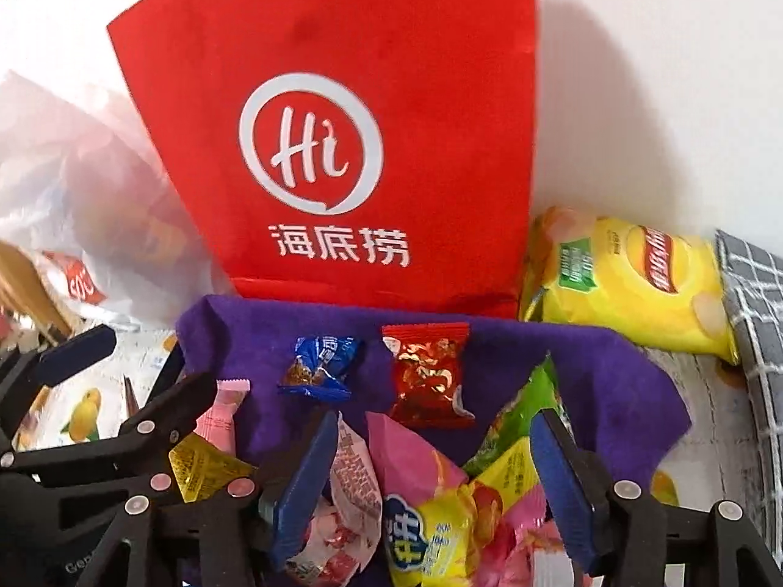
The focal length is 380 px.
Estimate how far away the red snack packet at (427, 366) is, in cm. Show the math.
Physical span ≈ 6.5 cm
Opposite edges: (425, 324), (431, 426)
Apparent span = √((431 − 425)² + (426 − 324)²) = 102 px
Distance = focal length × physical span / apparent span = 380 × 6.5 / 102 = 24.2 cm
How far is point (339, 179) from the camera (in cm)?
18.1
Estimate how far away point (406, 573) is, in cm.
14.3
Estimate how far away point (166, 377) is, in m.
0.239
